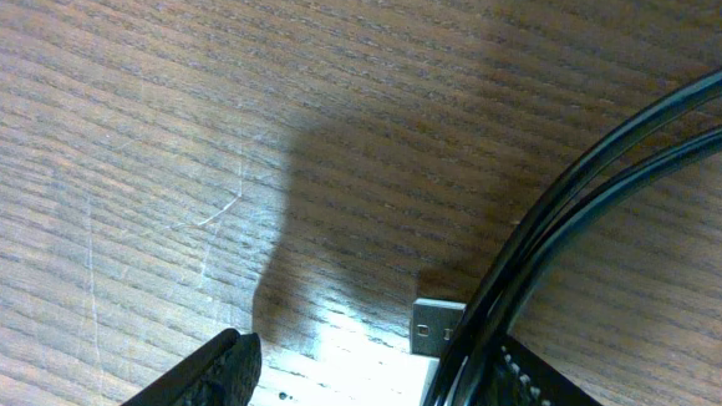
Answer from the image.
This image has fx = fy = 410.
distance camera to the spot at pixel (x=558, y=87) (millimetres)	81
dist the spot at pixel (x=110, y=9) to the spot at pixel (x=702, y=52) (millimetres)	123
farther from lens, the spot at pixel (x=702, y=52) or the spot at pixel (x=169, y=292)	spot at pixel (x=169, y=292)
